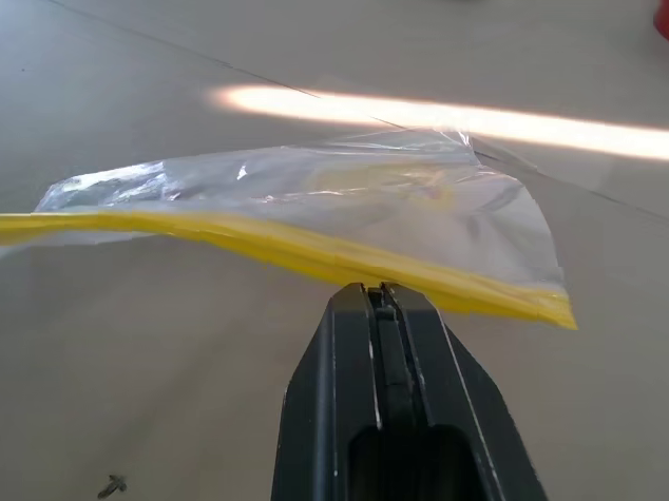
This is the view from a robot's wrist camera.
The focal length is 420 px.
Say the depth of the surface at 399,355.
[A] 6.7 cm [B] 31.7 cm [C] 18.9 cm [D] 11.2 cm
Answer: [A] 6.7 cm
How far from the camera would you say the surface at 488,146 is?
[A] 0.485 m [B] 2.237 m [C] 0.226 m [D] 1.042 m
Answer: [C] 0.226 m
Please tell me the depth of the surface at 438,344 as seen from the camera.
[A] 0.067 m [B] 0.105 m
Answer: [A] 0.067 m
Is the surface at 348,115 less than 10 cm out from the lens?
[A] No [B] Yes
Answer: [A] No
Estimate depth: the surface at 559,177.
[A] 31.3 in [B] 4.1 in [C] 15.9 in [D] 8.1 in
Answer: [D] 8.1 in
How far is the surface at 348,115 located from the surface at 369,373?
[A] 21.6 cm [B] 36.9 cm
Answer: [A] 21.6 cm
